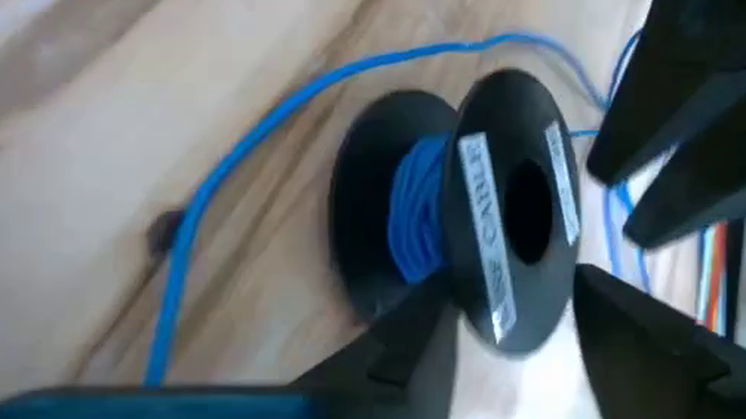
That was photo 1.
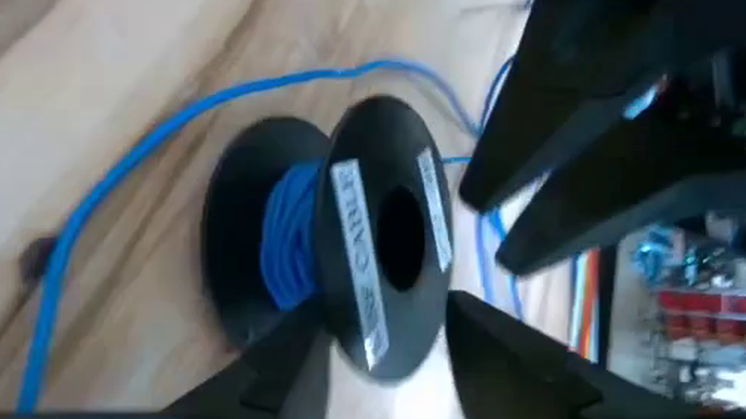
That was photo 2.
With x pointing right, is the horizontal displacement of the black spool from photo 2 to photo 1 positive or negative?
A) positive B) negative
A) positive

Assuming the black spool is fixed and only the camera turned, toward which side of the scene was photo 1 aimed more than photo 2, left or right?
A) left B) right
A) left

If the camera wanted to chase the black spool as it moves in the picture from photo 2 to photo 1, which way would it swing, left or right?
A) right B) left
A) right

